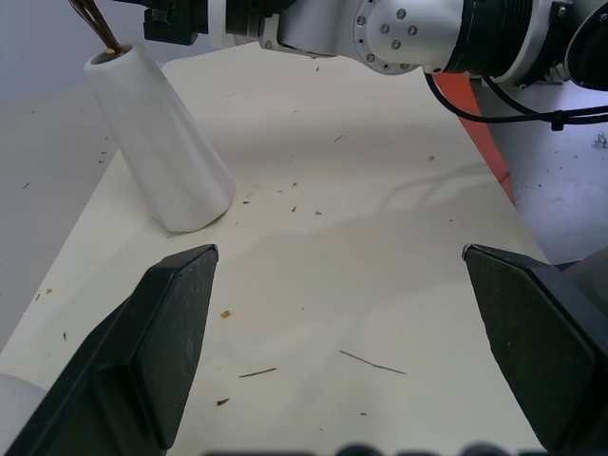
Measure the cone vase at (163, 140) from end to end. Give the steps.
Real size: about 14.3 cm
Opposite edges: (120, 55), (206, 226)
Size in the image = sqrt((206 - 120)^2 + (226 - 55)^2) = 191 px
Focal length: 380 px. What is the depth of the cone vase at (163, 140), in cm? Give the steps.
Distance = focal length * real size / size in the image = 380 * 14.3 / 191 = 28.5 cm
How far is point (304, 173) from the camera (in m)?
0.355
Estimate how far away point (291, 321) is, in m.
0.247
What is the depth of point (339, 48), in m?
0.256
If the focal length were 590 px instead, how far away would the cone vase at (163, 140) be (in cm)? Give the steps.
Distance = focal length * real size / size in the image = 590 * 14.3 / 191 = 44.2 cm
